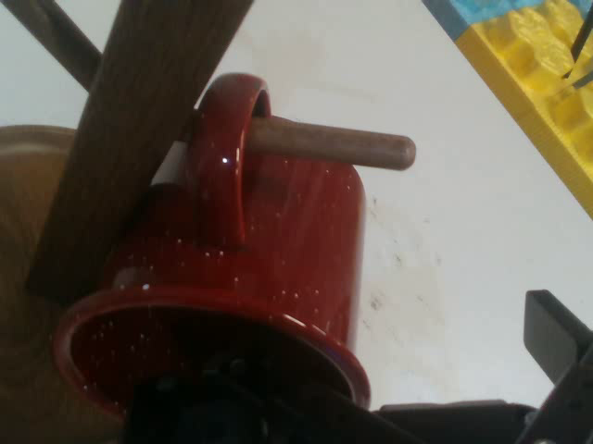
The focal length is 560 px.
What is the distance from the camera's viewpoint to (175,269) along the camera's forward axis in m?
0.149

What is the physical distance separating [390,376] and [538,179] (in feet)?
0.909

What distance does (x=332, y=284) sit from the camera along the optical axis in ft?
0.550

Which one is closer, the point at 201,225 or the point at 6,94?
the point at 201,225

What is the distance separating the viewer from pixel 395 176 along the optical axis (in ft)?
1.331

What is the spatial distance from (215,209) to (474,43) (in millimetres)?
745

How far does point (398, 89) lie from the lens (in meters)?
0.461

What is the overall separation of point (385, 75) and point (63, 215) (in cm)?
33.9

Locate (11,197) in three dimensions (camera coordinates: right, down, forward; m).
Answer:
(-0.122, -0.010, 0.241)

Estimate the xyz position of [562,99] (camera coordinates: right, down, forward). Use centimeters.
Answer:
(38.4, -17.7, 82.0)

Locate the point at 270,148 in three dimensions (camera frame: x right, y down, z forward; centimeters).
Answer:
(-0.7, -1.9, 14.8)

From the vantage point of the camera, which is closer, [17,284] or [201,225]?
[201,225]

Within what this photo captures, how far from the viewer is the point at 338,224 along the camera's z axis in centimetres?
18.4

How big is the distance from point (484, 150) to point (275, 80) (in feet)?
0.658

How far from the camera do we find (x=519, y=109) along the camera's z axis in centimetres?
79.1

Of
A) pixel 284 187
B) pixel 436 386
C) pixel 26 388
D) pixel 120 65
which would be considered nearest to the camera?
pixel 120 65

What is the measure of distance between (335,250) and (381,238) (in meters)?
0.195

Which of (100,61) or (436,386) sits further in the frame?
(436,386)

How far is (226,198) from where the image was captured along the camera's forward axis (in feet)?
0.480

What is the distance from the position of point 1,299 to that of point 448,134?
35.8 cm

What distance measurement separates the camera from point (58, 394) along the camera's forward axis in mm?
219

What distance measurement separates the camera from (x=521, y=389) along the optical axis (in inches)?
14.37

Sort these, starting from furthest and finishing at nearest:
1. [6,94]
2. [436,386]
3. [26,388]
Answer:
[436,386], [6,94], [26,388]
